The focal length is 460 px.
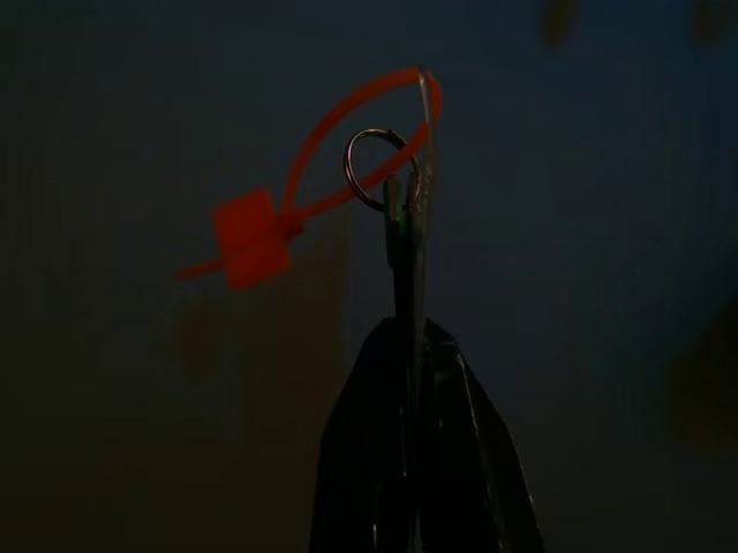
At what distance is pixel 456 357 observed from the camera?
8.3 cm

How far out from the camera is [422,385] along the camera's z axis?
0.081 m

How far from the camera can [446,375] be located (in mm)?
79

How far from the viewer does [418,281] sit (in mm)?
91
